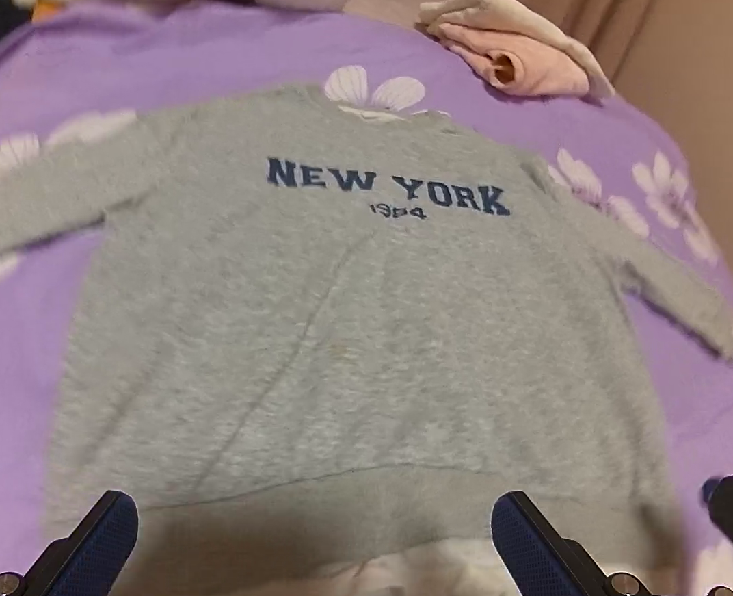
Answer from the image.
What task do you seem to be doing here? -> I seem to be laying out or folding a piece of clothing.
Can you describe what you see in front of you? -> A long-sleeved top with printed lettering is spread out on flowered bedding, with a rolled or folded pink cloth near the top and gripper fingers at the bottom edge.
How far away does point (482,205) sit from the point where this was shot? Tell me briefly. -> 37.2 centimetres.
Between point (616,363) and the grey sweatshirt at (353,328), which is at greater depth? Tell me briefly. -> Probably point (616,363).
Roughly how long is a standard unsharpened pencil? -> About 19 centimetres
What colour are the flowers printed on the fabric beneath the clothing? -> Mostly white or pale pink
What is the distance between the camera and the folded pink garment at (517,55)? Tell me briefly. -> About 49.2 centimetres.
